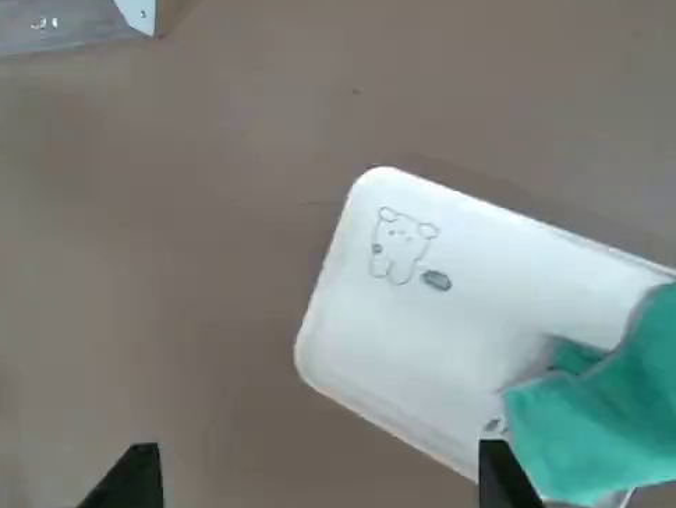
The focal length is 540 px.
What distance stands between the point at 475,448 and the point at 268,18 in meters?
0.461

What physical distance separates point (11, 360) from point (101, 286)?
0.194 meters

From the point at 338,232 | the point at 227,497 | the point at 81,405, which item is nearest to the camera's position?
the point at 338,232

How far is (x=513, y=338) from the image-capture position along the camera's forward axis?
44.9 centimetres

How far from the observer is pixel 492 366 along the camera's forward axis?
1.498ft

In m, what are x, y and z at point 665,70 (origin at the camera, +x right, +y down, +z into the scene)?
(0.249, -0.140, 0.400)

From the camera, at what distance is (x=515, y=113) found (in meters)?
0.448

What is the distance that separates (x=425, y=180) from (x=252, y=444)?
0.322 metres

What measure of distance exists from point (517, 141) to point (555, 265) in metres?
0.108

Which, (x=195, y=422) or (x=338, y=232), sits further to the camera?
(x=195, y=422)

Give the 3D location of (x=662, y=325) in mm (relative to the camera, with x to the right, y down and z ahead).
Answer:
(236, 52, 382)

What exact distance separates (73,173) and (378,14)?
1.392 feet

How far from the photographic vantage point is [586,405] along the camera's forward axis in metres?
0.388

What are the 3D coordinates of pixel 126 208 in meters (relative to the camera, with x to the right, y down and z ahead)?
(-0.248, -0.053, 0.639)

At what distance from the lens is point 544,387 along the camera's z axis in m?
0.405

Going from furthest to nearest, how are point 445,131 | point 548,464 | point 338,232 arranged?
1. point 338,232
2. point 445,131
3. point 548,464

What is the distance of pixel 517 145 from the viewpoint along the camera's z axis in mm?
447

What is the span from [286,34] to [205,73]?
0.105 metres

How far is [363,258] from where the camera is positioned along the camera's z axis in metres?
0.507

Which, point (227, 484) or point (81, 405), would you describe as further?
point (81, 405)

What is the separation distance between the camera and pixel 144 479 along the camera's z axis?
13.0cm

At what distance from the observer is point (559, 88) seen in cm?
43.3
